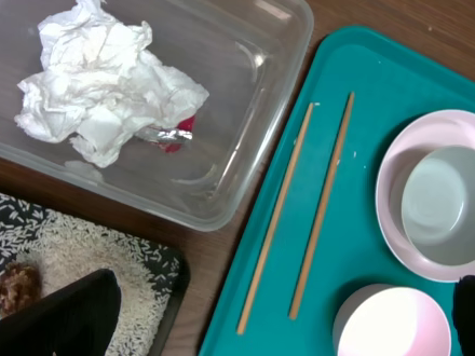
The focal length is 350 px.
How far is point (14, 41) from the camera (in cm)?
30.4
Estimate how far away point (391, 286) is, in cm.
35.3
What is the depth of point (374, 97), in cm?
37.9
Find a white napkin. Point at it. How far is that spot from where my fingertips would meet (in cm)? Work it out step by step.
Where the fingertips would meet: pixel (285, 288), depth: about 9.5 cm
White napkin: pixel (106, 92), depth: about 26.8 cm
Ahead = object depth - fingertip depth = 26.8 - 9.5 = 17.3 cm
Right of the fingertips: about -13.9 cm
Down from the fingertips: about -9.0 cm
Distance = sqrt(ahead^2 + right^2 + down^2) = sqrt(17.3^2 + (-13.9)^2 + (-9.0)^2) = 23.9 cm
